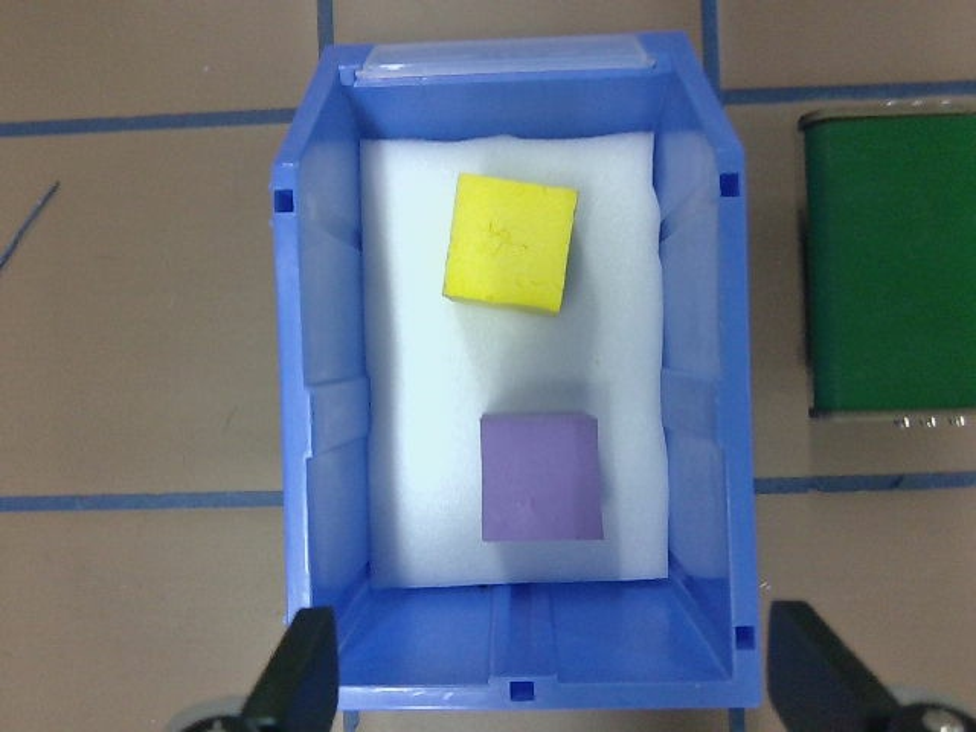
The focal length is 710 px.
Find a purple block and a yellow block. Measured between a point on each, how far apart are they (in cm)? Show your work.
Purple block: at (540, 461), depth ≈ 34.4 cm
Yellow block: at (513, 227), depth ≈ 34.5 cm
Offset in the image plane ≈ 11.5 cm
Depth offset = 34.5 - 34.4 = 0.1 cm
Distance = √(offset in the image plane² + depth offset²) = √(11.5² + 0.1²) = 11.5 cm
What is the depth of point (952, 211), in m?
0.355
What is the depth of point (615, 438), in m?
0.400
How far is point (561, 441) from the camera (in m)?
0.344
